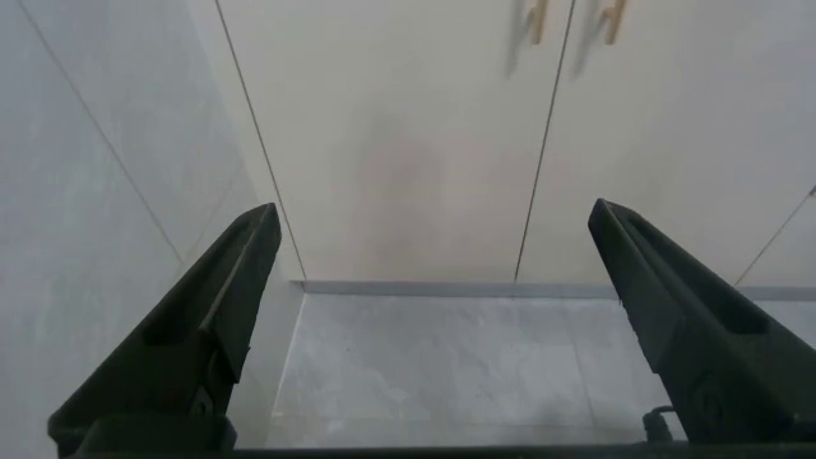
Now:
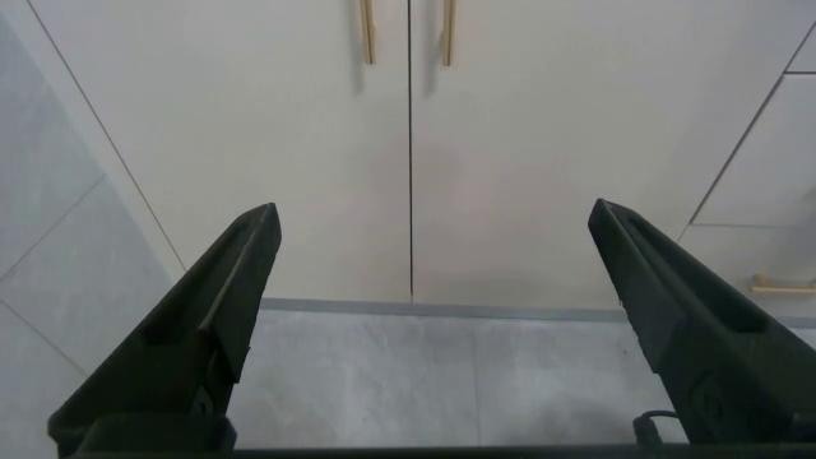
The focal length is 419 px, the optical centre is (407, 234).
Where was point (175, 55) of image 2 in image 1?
[341, 43]
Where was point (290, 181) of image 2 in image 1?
[425, 162]
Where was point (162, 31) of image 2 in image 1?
[334, 20]
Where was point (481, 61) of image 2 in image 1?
[633, 38]
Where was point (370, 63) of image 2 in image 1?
[535, 43]
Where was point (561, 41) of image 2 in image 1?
[712, 15]
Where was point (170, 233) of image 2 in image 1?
[293, 221]
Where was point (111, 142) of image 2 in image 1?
[258, 131]
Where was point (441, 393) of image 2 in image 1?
[543, 365]
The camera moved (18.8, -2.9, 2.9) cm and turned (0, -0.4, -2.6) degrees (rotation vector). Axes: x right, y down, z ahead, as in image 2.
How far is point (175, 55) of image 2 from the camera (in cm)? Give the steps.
Same point in image 1: (341, 43)
Lens distortion: small
With the camera's turn undone = (341, 43) rotated by (0, 0.4, 2.6) degrees = (353, 40)
Shift in x = 353 - 175 = 178 px
Pixels from centre = 353 - 407 = -54 px
Depth = (focal length * move right - pixels from centre * move ahead) / shift = (419 * 18.8 - (-54) * 2.9) / 178 = (7877.2 - (-156.6)) / 178 = 8033.8 / 178 = 45.1 cm
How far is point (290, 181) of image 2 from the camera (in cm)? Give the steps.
Same point in image 1: (425, 162)
Lens distortion: small
With the camera's turn undone = (425, 162) rotated by (0, 0.4, 2.6) degrees = (431, 163)
Shift in x = 431 - 290 = 141 px
Pixels from centre = 431 - 407 = 24 px
Depth = (focal length * move right - pixels from centre * move ahead) / shift = (419 * 18.8 - 24 * 2.9) / 141 = (7877.2 - 69.6) / 141 = 7807.6 / 141 = 55.4 cm
